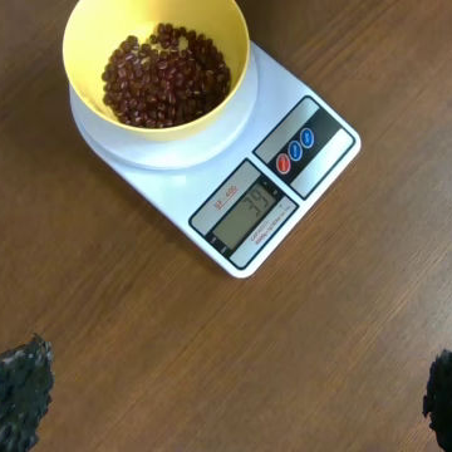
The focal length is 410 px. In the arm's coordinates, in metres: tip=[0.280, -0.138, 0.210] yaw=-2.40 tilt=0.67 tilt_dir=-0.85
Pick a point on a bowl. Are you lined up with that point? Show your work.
Bowl: pixel (104, 19)
Where the gripper would land if it went straight down: (239, 333)
Offset right in the image ≈ -0.097 m
Offset up in the image ≈ 0.214 m
Image right, in the arm's axes = (cos(yaw), sin(yaw)) = (cos(-2.40), sin(-2.40)) = (-0.737, -0.675)
Image up, in the arm's axes = (-sin(yaw), cos(yaw)) = (0.675, -0.737)
Move = offset right × image right + offset up × image up = -0.097 × (-0.737, -0.675) + 0.214 × (0.675, -0.737) = (0.216, -0.092) m
Target = tip + move = (0.280, -0.138) + (0.216, -0.092) = (0.496, -0.230) m
Distance to move = √(0.216² + (-0.092)²) = 0.235 m
Lined up (within 0.02 m)? 0.235 ≥ 0.02, so no
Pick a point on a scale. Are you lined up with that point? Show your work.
Scale: pixel (236, 180)
Where the gripper would land if it went straight down: (239, 333)
Offset right in the image ≈ -0.004 m
Offset up in the image ≈ 0.113 m
Image right, in the arm's axes = (cos(yaw), sin(yaw)) = (cos(-2.40), sin(-2.40)) = (-0.737, -0.675)
Image up, in the arm's axes = (-sin(yaw), cos(yaw)) = (0.675, -0.737)
Move = offset right × image right + offset up × image up = -0.004 × (-0.737, -0.675) + 0.113 × (0.675, -0.737) = (0.079, -0.081) m
Target = tip + move = (0.280, -0.138) + (0.079, -0.081) = (0.359, -0.219) m
Distance to move = √(0.079² + (-0.081)²) = 0.113 m
Lined up (within 0.02 m)? 0.113 ≥ 0.02, so no
